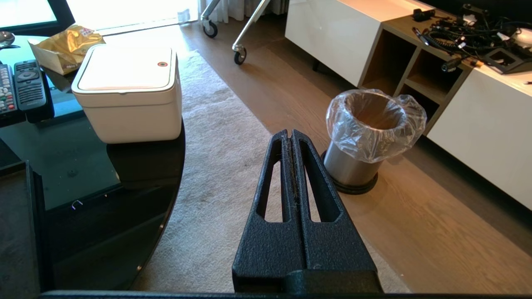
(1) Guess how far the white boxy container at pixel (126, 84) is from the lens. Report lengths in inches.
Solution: 16.4in from the camera.
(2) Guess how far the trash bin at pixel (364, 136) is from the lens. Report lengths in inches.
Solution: 30.4in from the camera.
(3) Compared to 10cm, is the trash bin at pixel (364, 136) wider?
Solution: yes
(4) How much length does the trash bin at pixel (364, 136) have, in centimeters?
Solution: My estimate is 35.9cm.
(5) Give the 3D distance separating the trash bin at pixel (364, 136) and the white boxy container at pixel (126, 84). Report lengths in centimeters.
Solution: Roughly 61.1cm.
